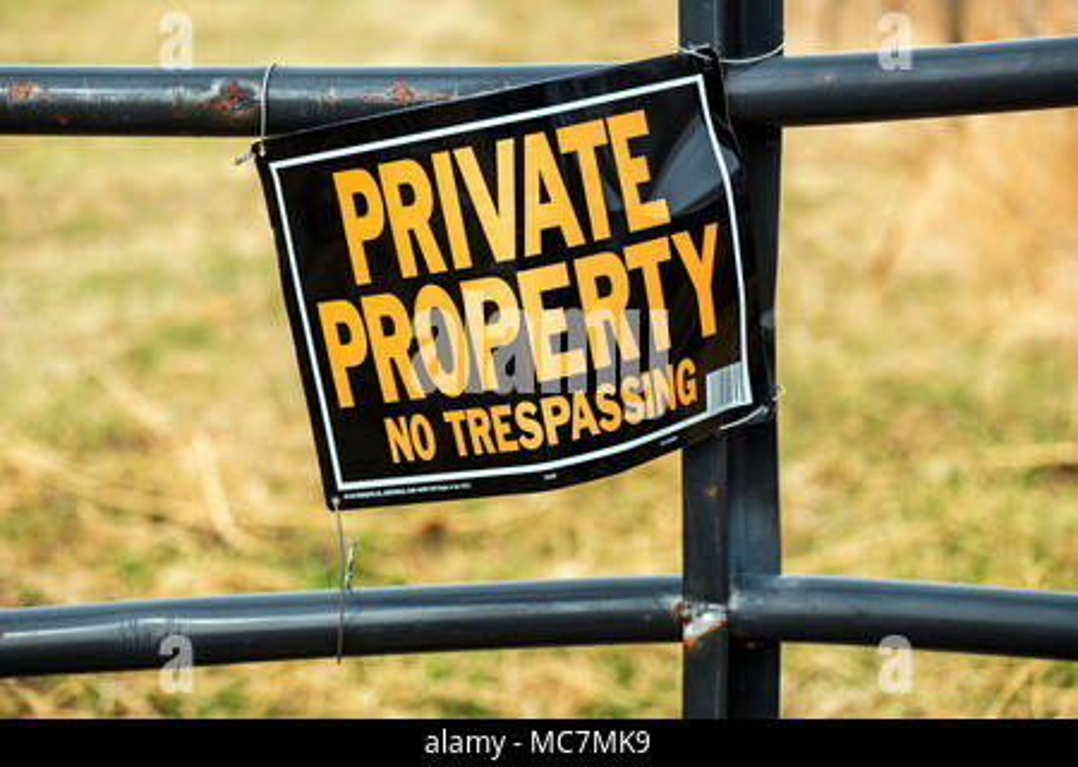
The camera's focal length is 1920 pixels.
Q1. What would you say the width of the black plastic sign is in metres? Tell me briefly.
A1. The width across the black plastic sign works out to 0.47 m.

